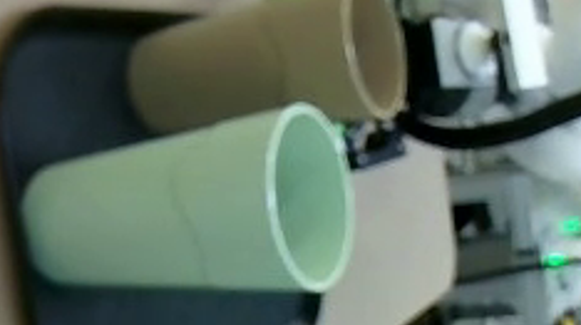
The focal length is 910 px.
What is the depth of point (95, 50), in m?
0.54
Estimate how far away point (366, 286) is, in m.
0.87
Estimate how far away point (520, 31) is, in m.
0.59
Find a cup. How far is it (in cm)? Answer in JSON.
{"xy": [237, 204], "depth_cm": 39.0}
